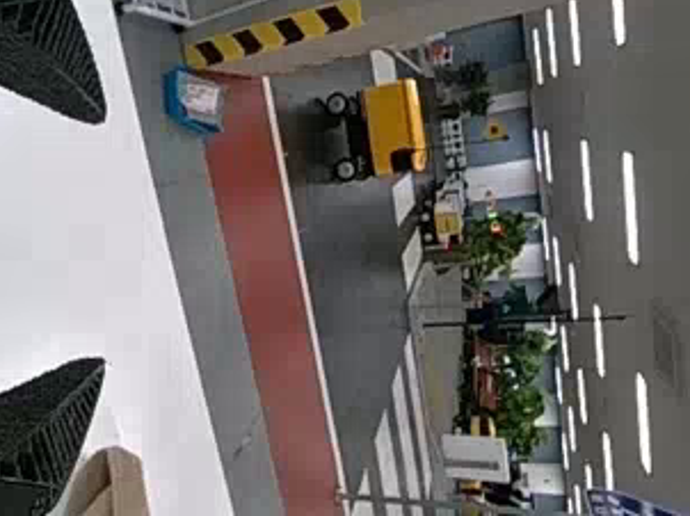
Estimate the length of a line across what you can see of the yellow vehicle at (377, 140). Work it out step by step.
True span: about 69.1 cm
Opposite edges: (370, 89), (383, 175)
Span in the image = sqrt((383 - 370)^2 + (175 - 89)^2) = 87 px
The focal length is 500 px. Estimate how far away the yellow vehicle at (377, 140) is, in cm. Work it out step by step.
Depth = focal length * true span / span in the image = 500 * 69.1 / 87 = 397.1 cm
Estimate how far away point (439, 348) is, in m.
8.620
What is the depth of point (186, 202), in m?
2.088
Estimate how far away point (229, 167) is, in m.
2.487
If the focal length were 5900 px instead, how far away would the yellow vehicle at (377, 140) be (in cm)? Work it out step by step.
Depth = focal length * true span / span in the image = 5900 * 69.1 / 87 = 4686.1 cm
